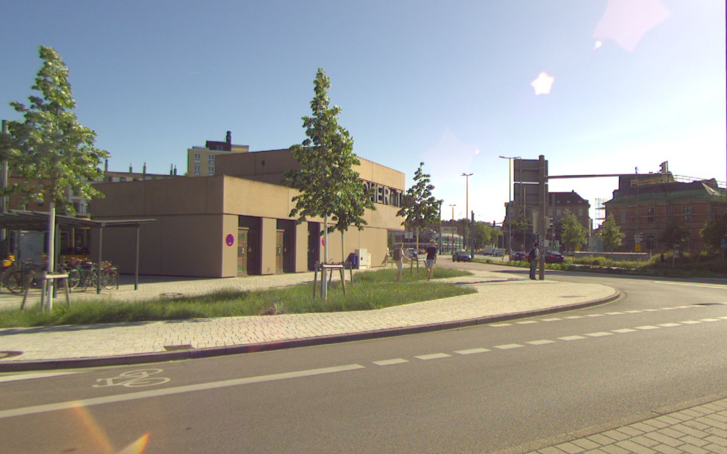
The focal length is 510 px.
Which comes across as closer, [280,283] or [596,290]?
[596,290]

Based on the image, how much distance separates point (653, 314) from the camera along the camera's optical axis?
413 inches

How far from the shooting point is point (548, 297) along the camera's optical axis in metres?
13.5

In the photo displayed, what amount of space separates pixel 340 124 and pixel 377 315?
19.2 feet

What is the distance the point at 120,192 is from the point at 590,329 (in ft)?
80.1

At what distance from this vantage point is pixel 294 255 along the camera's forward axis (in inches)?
1129

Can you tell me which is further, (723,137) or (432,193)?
(723,137)

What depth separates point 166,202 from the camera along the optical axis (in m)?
25.0

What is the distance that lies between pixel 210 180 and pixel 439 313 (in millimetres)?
16350

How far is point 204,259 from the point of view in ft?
77.9

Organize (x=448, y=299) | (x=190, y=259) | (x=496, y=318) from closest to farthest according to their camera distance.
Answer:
(x=496, y=318)
(x=448, y=299)
(x=190, y=259)

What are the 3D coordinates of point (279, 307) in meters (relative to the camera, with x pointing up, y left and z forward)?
(-1.79, 1.92, 11.73)

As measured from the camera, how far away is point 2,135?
37.1 feet

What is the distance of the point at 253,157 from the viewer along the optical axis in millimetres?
34151

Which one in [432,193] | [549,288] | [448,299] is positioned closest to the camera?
[448,299]

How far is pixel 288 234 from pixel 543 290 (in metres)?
16.2

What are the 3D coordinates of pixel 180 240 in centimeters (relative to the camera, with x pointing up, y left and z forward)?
(-64, 870, 2453)

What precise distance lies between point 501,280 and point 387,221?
64.2 ft

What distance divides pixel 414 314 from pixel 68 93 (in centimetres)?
932

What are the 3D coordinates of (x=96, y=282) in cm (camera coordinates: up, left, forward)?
(-183, 918, 1785)

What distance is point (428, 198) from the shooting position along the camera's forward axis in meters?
26.5

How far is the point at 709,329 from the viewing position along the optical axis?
855 centimetres

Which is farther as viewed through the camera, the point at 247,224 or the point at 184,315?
the point at 247,224
